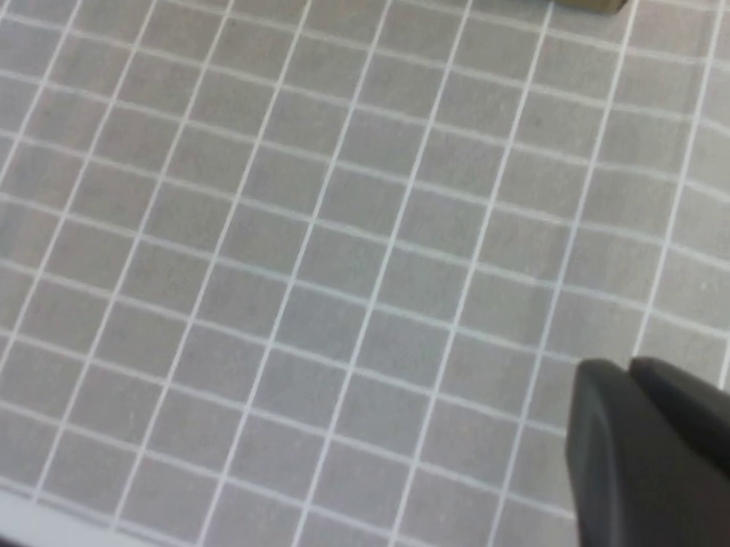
### What is the distance between the camera and point x=88, y=301 in centimeters? Number only.
40

### For the log: distance between point x=243, y=29 and point x=163, y=399 in centimeters? Number only.
24

### Tell me the distance from the camera to point x=570, y=141. Use centimeters. Number only.
40

### Depth reading at point x=147, y=503 in centimeters? Number only.
37

### At what distance from the camera does point x=448, y=408 appear in centimeters? Number only.
37

